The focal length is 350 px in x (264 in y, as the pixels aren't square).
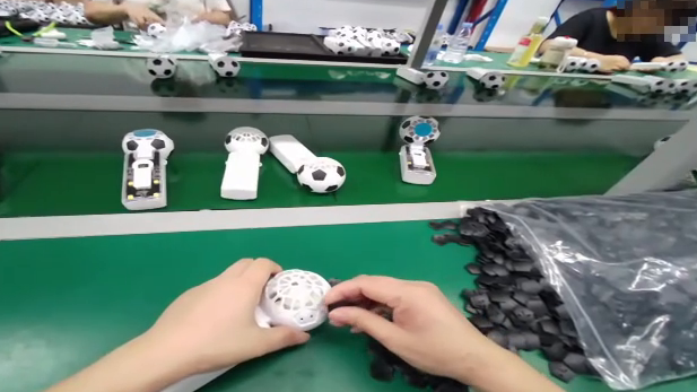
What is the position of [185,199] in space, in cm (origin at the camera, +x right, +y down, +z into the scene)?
(-21.8, 0.7, 45.5)

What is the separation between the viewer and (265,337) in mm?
249

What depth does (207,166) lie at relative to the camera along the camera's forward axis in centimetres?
55.9

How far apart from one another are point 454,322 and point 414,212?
0.241 meters

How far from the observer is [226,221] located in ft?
1.386

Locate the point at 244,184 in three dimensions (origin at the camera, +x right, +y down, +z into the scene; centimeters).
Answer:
(-13.6, -1.9, 44.7)

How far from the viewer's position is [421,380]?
295mm

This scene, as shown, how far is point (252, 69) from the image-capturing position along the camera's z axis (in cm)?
300.4

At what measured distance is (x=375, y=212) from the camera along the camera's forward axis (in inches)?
18.26

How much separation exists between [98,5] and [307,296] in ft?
4.807

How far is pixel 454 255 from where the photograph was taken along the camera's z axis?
0.424 meters

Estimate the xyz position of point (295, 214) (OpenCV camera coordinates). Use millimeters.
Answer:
(-68, 31, 445)

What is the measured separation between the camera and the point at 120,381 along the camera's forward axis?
0.624 feet

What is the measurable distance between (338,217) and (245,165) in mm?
158

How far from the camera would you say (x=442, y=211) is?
475 mm
